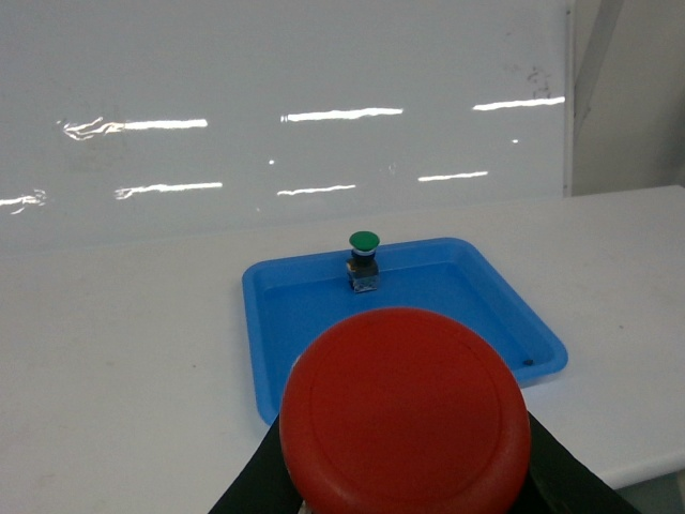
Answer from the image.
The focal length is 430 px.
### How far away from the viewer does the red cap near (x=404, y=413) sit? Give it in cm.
6.6 cm

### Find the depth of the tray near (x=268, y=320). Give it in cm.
52.2 cm

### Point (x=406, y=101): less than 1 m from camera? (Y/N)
Y

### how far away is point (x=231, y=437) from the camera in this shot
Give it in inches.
15.7 in

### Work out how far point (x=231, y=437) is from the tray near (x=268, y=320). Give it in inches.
6.1 in

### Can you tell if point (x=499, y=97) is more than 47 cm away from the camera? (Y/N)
Y

